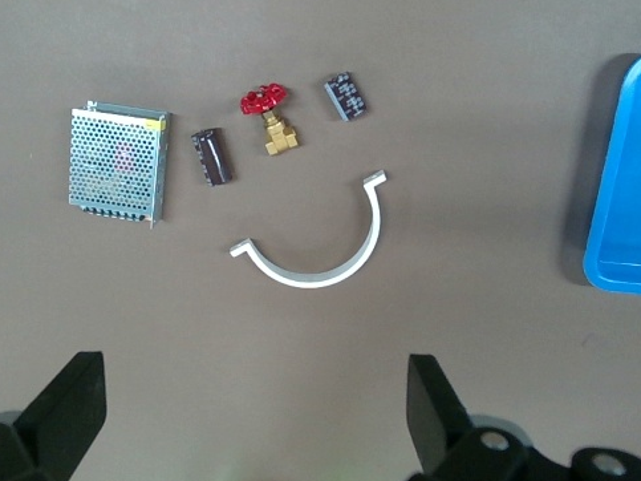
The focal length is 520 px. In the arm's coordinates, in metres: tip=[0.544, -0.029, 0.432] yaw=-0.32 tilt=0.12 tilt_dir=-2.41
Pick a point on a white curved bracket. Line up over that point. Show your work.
White curved bracket: at (303, 281)
Going straight down, the gripper lands at: (301, 169)
Gap right in the image: about 0.001 m
Gap up in the image: about -0.129 m
Image right, in the arm's axes = (cos(yaw), sin(yaw)) = (cos(-0.32), sin(-0.32)) = (0.949, -0.315)
Image up, in the arm's axes = (-sin(yaw), cos(yaw)) = (0.315, 0.949)
Move = gap right * image right + gap up * image up = 0.001 * (0.949, -0.315) + (-0.129) * (0.315, 0.949) = (-0.040, -0.123) m
Target = tip + move = (0.544, -0.029) + (-0.040, -0.123) = (0.504, -0.152) m
Distance to move = sqrt((-0.040)^2 + (-0.123)^2) = 0.129 m
Already lined up (within 0.02 m)? 0.129 >= 0.02, so no
